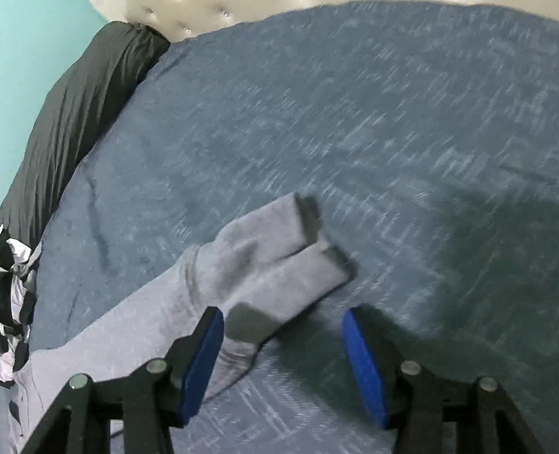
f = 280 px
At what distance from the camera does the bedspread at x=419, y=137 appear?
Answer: approximately 5.2in
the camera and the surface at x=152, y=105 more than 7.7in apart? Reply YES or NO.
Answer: YES
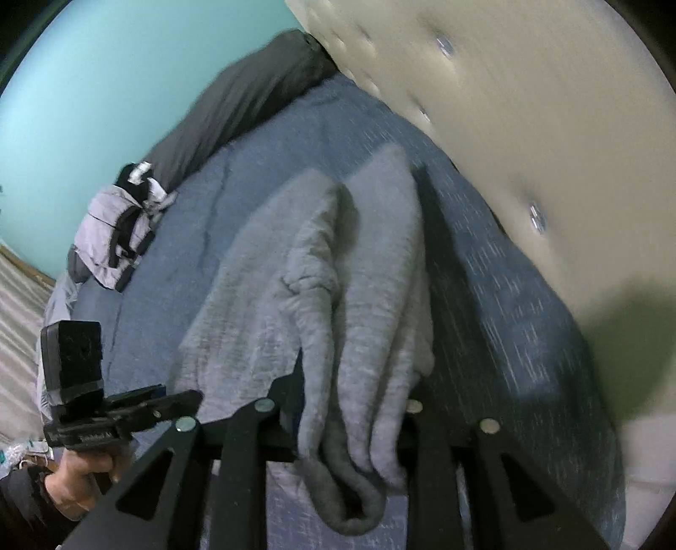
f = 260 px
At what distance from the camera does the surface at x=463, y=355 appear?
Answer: approximately 5.8in
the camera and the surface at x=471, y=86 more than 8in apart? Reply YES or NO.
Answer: NO
